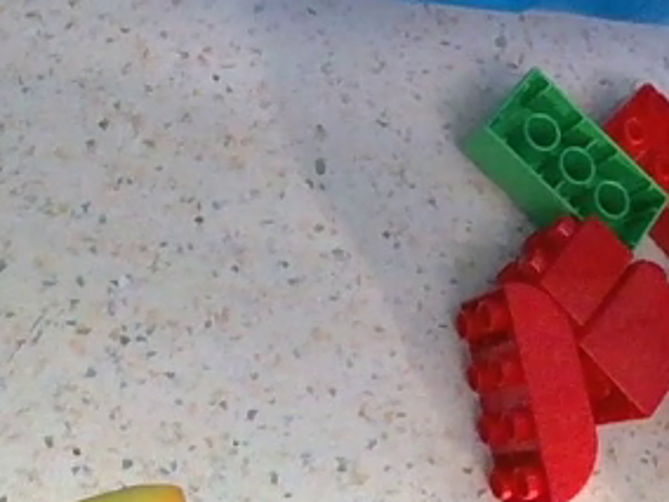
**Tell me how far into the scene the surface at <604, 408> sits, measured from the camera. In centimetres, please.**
28.1 cm

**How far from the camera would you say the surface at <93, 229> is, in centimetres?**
26.3 cm

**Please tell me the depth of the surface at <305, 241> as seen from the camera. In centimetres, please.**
28.0 cm

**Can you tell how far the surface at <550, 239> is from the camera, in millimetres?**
278 mm

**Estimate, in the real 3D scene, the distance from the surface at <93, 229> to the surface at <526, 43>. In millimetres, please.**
163 mm

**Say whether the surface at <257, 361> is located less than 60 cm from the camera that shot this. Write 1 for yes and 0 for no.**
1

